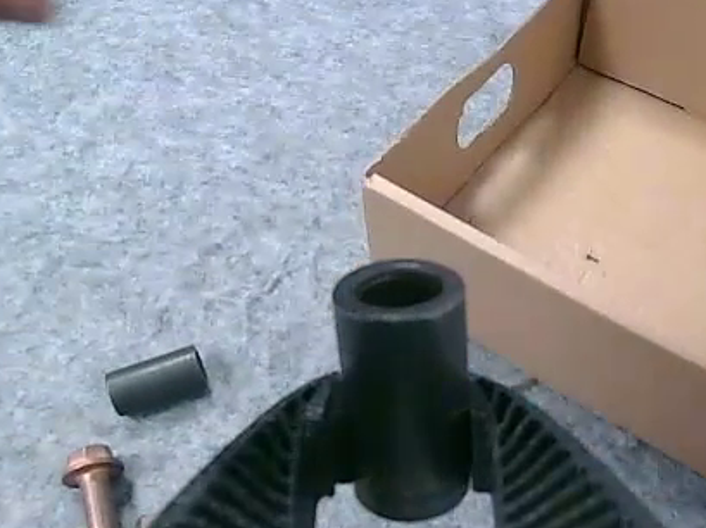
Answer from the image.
[INFO] the black sleeve seen at (403, 337) width (real): 0.020 metres.
[INFO] the black sleeve seen at (403, 337) estimated length: 0.044 metres.
